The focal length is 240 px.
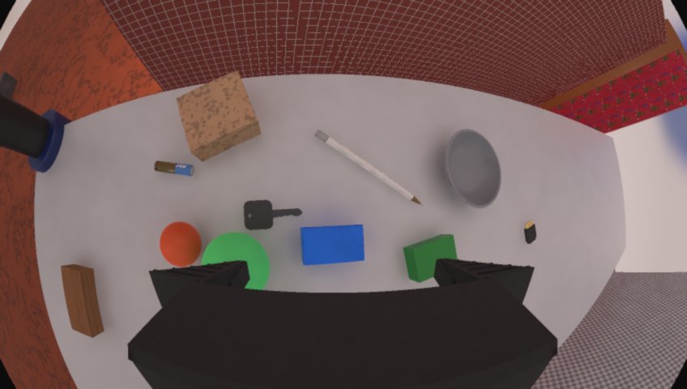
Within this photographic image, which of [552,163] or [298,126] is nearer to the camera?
[298,126]

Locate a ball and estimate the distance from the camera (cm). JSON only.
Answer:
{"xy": [241, 250], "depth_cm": 15.4}

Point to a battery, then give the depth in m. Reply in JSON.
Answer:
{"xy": [174, 168], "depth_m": 0.183}

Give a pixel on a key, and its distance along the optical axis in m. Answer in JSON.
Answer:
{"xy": [264, 214], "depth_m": 0.206}

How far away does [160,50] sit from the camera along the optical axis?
1.368 ft

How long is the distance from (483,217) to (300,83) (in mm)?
276

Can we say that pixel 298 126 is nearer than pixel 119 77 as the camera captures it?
Yes

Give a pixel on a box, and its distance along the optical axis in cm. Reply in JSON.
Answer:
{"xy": [217, 117], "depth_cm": 17.7}

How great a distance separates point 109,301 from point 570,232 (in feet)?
2.535

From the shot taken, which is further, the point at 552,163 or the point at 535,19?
the point at 535,19

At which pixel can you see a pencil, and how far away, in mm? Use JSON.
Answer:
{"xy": [366, 165], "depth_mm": 232}

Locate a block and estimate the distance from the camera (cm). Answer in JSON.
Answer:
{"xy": [332, 244], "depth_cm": 19.6}

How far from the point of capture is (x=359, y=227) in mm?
203

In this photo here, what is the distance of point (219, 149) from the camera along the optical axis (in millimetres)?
197

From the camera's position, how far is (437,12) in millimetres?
463

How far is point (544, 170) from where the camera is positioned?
32.6cm

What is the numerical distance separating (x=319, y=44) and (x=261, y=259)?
63.2 cm

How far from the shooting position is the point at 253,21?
0.440 meters

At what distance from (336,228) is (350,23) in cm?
56.9

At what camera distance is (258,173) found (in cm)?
21.3

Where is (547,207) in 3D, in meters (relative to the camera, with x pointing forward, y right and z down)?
(0.316, 0.368, 0.024)

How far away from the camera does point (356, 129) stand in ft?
0.794

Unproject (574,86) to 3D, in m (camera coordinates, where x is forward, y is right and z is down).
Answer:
(0.746, 1.259, -0.589)
